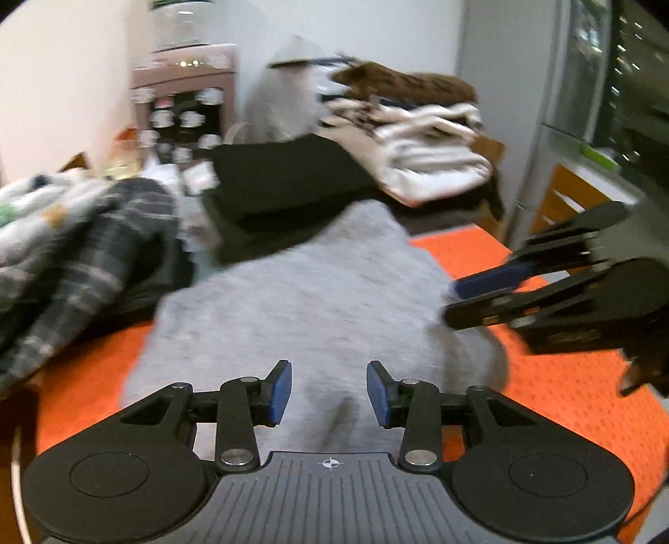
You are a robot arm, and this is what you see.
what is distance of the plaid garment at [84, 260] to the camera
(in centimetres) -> 25 cm
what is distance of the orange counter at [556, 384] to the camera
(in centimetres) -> 32 cm
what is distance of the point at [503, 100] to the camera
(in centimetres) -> 102 cm
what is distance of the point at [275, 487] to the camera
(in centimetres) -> 5 cm
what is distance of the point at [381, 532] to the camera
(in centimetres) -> 4 cm
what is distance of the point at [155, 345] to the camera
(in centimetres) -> 27 cm
